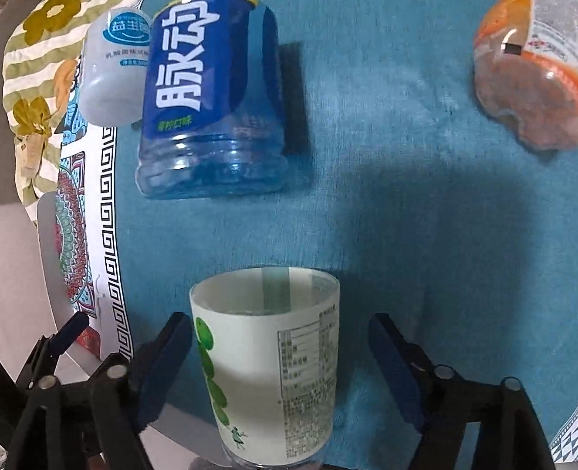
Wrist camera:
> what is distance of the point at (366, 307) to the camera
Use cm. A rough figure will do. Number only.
13
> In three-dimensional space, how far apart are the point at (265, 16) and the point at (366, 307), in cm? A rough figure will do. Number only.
14
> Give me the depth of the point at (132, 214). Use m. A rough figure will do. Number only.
0.18
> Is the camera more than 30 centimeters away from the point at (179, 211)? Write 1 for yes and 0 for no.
0
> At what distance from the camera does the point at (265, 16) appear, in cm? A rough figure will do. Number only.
9
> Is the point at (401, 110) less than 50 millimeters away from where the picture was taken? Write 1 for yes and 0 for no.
0
